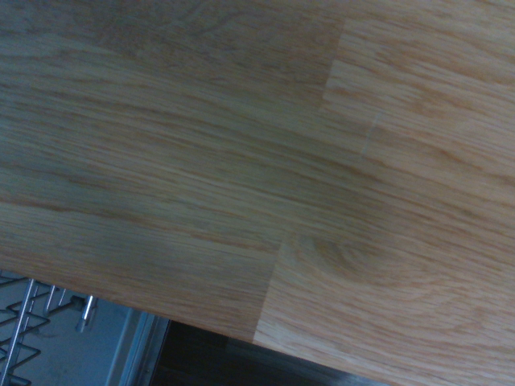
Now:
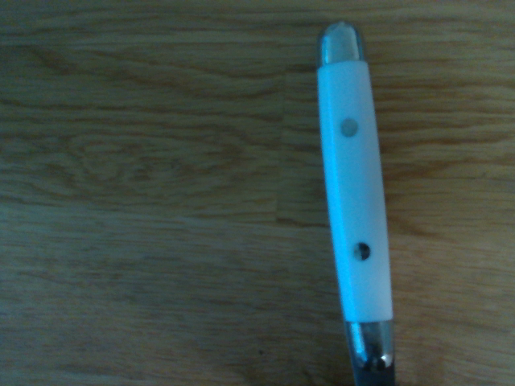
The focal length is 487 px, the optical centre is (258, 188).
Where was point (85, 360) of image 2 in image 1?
out of view
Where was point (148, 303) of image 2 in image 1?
out of view
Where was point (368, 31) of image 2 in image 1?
out of view
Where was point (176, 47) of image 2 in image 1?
out of view
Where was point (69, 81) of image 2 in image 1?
out of view
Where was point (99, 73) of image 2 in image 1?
out of view
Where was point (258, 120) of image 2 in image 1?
out of view
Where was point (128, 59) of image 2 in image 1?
out of view
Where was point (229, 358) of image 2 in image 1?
out of view
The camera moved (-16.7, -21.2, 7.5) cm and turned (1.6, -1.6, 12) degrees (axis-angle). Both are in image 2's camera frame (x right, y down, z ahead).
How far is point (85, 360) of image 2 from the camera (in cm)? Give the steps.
Same point in image 1: out of view, so can't triangulate
Depth: about 15.7 cm
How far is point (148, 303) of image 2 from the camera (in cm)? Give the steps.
Same point in image 1: out of view, so can't triangulate
Depth: about 15.8 cm
